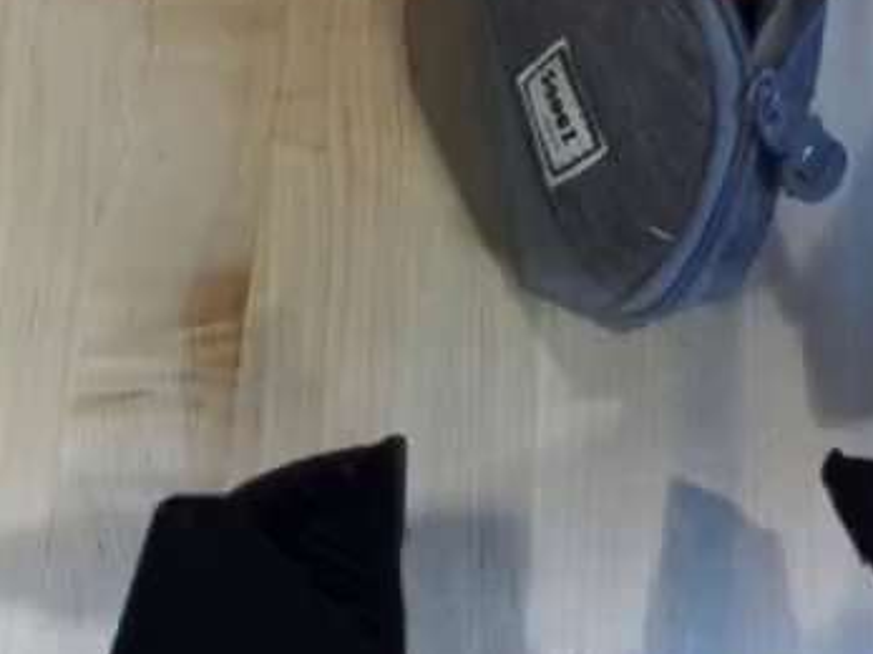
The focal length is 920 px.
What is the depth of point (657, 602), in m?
0.279
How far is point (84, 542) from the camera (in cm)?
26.0
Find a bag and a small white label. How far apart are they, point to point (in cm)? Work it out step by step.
Bag: at (630, 129), depth ≈ 24.4 cm
Small white label: at (574, 149), depth ≈ 26.0 cm
Difference in the image plane ≈ 1.2 cm
Depth difference = 26.0 − 24.4 = 1.6 cm
Straight-line distance = √(difference in the image plane² + depth difference²) = √(1.2² + 1.6²) = 2.0 cm
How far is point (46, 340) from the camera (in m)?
0.269
